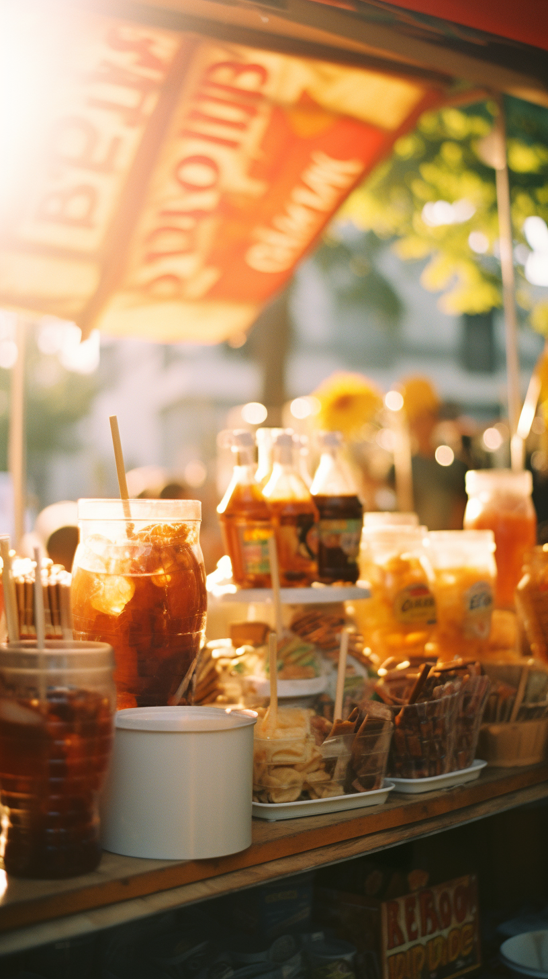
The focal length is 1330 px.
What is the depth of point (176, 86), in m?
1.561
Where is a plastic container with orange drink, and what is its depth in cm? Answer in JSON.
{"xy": [504, 521], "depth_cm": 173.2}
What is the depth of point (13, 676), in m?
1.021
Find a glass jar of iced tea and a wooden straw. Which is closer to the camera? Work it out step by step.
Glass jar of iced tea: pixel (142, 594), depth ≈ 118.0 cm
Wooden straw: pixel (40, 626), depth ≈ 102.3 cm
Compare the depths: 102.3 < 118.0
Answer: wooden straw
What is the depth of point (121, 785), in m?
1.083
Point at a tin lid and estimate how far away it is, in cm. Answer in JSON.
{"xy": [184, 719], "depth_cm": 111.2}
